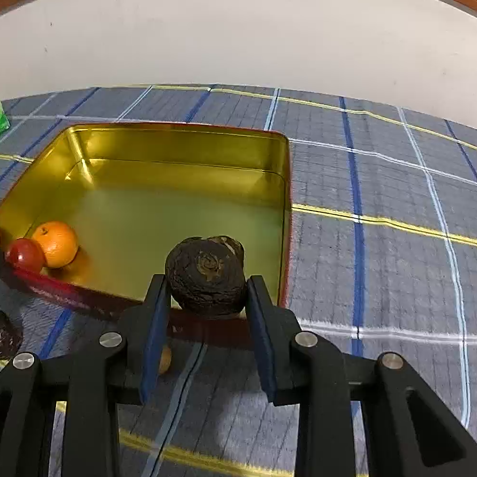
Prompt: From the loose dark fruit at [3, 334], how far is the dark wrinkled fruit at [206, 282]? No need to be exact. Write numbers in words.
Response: seven inches

